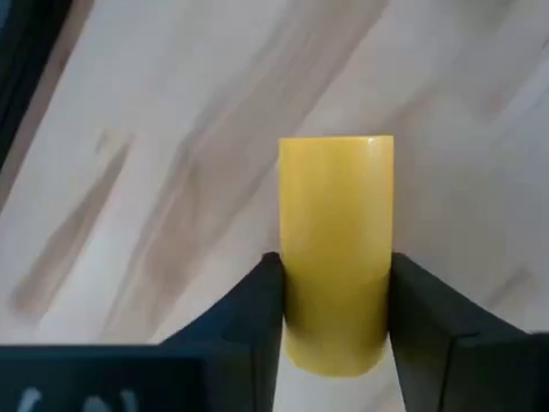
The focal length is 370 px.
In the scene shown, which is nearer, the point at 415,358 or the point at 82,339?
the point at 415,358

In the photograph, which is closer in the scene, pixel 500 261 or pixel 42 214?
pixel 500 261

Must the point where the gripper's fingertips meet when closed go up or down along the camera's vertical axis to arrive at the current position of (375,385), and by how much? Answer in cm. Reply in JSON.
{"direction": "down", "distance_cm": 4.4}

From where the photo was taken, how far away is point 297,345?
9.7 centimetres

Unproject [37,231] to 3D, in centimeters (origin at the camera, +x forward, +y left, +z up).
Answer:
(16.3, 10.3, -1.1)

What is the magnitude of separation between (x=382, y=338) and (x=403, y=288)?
2.0 cm

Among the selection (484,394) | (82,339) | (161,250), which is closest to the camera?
(484,394)

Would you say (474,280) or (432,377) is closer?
(432,377)

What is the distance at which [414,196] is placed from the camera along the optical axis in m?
0.112

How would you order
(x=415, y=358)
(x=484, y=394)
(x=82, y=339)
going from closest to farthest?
(x=484, y=394), (x=415, y=358), (x=82, y=339)

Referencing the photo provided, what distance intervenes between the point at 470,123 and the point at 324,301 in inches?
2.56

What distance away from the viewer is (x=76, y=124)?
14.5 centimetres

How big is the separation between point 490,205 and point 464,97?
3.2 cm

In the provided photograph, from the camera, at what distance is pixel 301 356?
0.318 ft

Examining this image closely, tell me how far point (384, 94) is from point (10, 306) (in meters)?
0.191

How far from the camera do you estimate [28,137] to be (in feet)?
0.504

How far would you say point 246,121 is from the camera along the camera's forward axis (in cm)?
12.3

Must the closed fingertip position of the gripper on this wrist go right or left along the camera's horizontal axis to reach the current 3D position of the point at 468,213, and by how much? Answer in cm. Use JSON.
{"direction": "right", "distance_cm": 4.3}

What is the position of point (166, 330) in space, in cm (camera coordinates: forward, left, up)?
(15.3, 4.4, -5.1)

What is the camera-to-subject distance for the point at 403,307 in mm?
82

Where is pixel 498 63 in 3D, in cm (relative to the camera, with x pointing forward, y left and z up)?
(9.8, -6.1, 3.9)

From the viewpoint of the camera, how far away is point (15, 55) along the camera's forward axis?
13.8 cm

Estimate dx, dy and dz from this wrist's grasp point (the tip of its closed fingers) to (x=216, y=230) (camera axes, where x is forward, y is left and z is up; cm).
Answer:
(2.7, 3.6, 1.1)

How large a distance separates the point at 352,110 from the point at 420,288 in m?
0.058

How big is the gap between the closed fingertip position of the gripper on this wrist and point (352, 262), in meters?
0.021

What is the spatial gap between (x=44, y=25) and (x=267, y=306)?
0.130 meters

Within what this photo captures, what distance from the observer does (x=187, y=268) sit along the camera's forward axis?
0.469 feet
